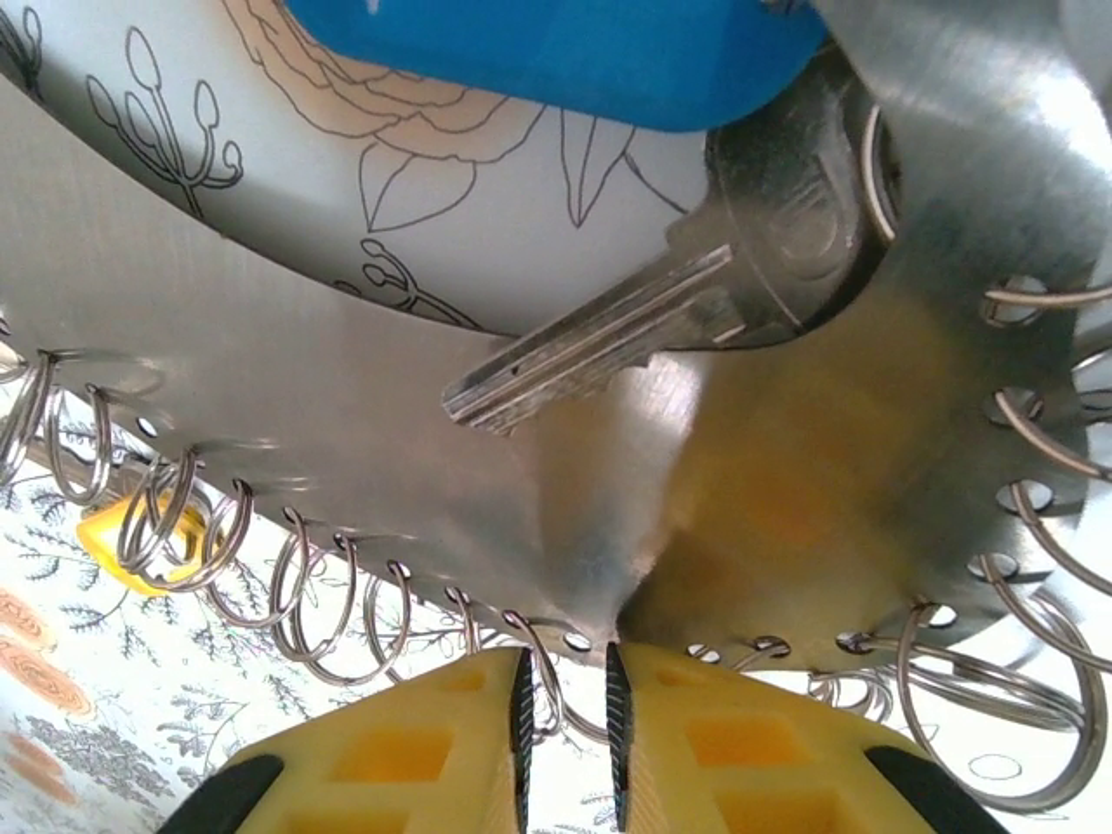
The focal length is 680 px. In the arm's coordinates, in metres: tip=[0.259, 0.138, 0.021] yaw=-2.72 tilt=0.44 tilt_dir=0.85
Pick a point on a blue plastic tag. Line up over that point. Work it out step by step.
Blue plastic tag: pixel (591, 52)
Spot straight below the gripper: (589, 630)
Error right in the image ≈ 0.000 m
Error up in the image ≈ 0.076 m
Image right, in the arm's axes = (cos(yaw), sin(yaw)) = (cos(-2.72), sin(-2.72)) = (-0.912, -0.409)
Image up, in the arm's axes = (-sin(yaw), cos(yaw)) = (0.409, -0.912)
Move = error right * image right + error up * image up = 0.000 * (-0.912, -0.409) + 0.076 * (0.409, -0.912) = (0.031, -0.069) m
New position = tip + move = (0.259, 0.138) + (0.031, -0.069) = (0.290, 0.069) m
Length of the move = sqrt(0.031^2 + (-0.069)^2) = 0.076 m
Lined up before the move (within 0.02 m)? 0.076 >= 0.02, so no
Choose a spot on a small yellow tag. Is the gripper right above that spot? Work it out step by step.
Small yellow tag: pixel (136, 530)
Spot straight below the gripper: (589, 630)
Error right in the image ≈ -0.085 m
Error up in the image ≈ -0.004 m
Image right, in the arm's axes = (cos(yaw), sin(yaw)) = (cos(-2.72), sin(-2.72)) = (-0.912, -0.409)
Image up, in the arm's axes = (-sin(yaw), cos(yaw)) = (0.409, -0.912)
Move = error right * image right + error up * image up = -0.085 * (-0.912, -0.409) + (-0.004) * (0.409, -0.912) = (0.076, 0.038) m
New position = tip + move = (0.259, 0.138) + (0.076, 0.038) = (0.335, 0.176) m
Length of the move = sqrt(0.076^2 + 0.038^2) = 0.085 m
Lined up (within 0.02 m)? 0.085 >= 0.02, so no
